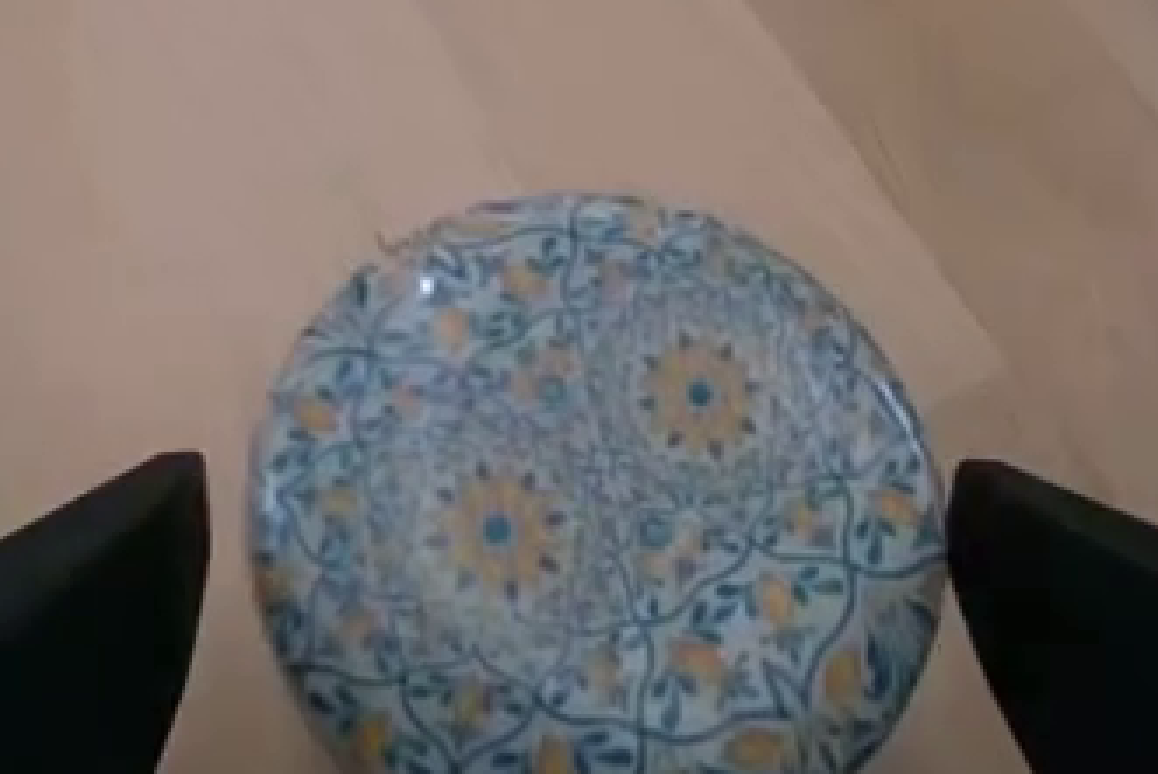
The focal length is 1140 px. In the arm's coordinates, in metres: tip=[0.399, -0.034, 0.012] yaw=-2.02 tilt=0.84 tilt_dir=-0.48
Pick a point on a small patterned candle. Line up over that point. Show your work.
Small patterned candle: at (589, 527)
Going straight down, the gripper lands at: (593, 507)
Error right in the picture ≈ -0.001 m
Error up in the picture ≈ -0.004 m
Picture right, in the arm's axes = (cos(yaw), sin(yaw)) = (cos(-2.02), sin(-2.02)) = (-0.434, -0.901)
Picture up, in the arm's axes = (-sin(yaw), cos(yaw)) = (0.901, -0.434)
Move = error right × picture right + error up × picture up = -0.001 × (-0.434, -0.901) + (-0.004) × (0.901, -0.434) = (-0.003, 0.003) m
Goal = tip + move = (0.399, -0.034) + (-0.003, 0.003) = (0.396, -0.031) m
Length of the move = √((-0.003)² + 0.003²) = 0.004 m
Already lined up (within 0.02 m)? 0.004 < 0.02, so yes
